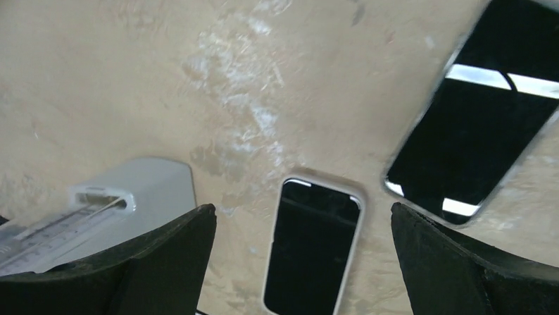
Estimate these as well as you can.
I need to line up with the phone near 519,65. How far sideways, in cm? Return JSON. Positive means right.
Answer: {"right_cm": 13.6}
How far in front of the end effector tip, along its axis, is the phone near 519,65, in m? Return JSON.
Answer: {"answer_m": 0.095}
